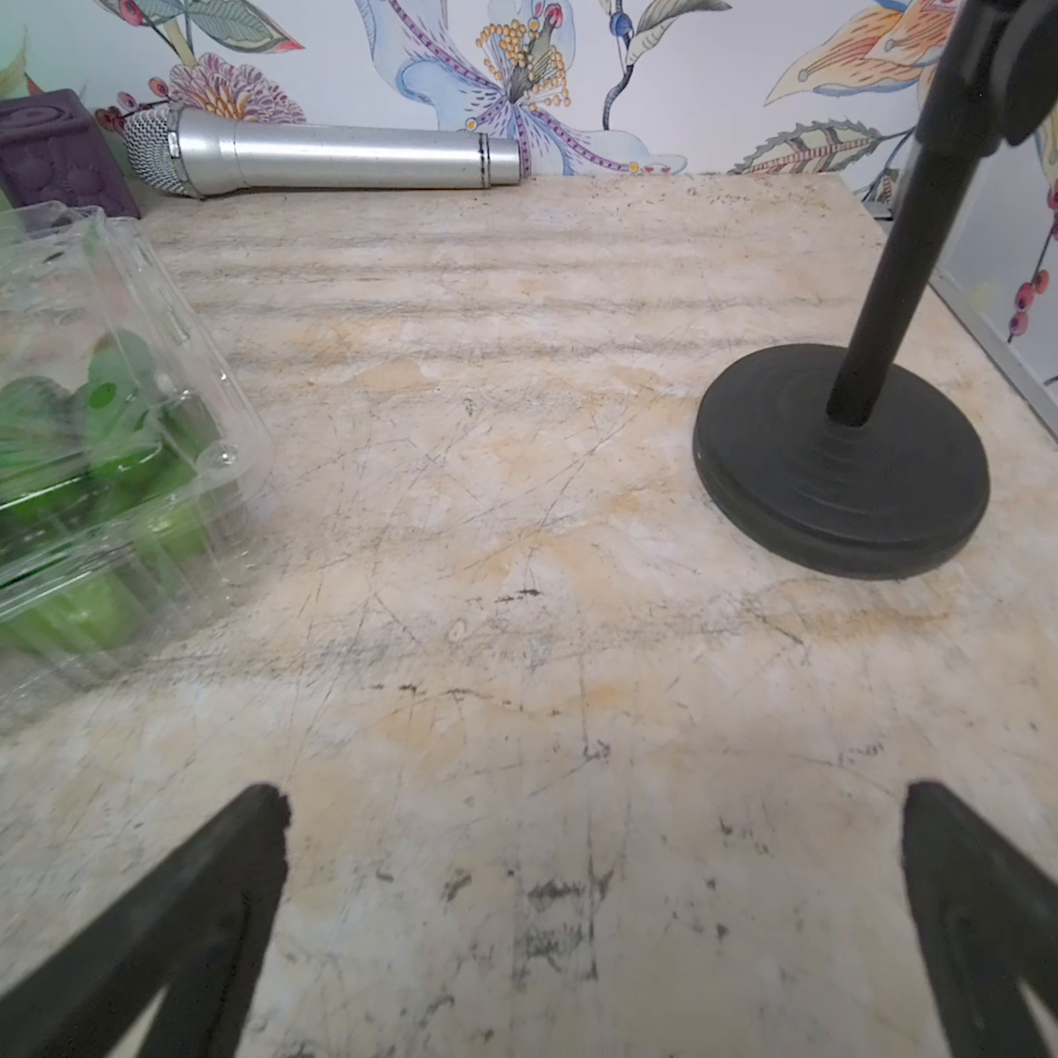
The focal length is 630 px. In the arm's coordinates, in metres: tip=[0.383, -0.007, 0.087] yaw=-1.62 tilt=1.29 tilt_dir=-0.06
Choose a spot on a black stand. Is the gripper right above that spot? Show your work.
Black stand: pixel (842, 457)
Where the gripper would land: (584, 962)
Gap right in the image ≈ 0.098 m
Gap up in the image ≈ 0.148 m
Image right, in the arm's axes = (cos(yaw), sin(yaw)) = (cos(-1.62), sin(-1.62)) = (-0.049, -0.999)
Image up, in the arm's axes = (-sin(yaw), cos(yaw)) = (0.999, -0.049)
Move = gap right × image right + gap up × image up = 0.098 × (-0.049, -0.999) + 0.148 × (0.999, -0.049) = (0.143, -0.105) m
Target = tip + move = (0.383, -0.007) + (0.143, -0.105) = (0.526, -0.112) m
Distance to move = √(0.143² + (-0.105)²) = 0.177 m
Lined up (within 0.02 m)? 0.177 ≥ 0.02, so no
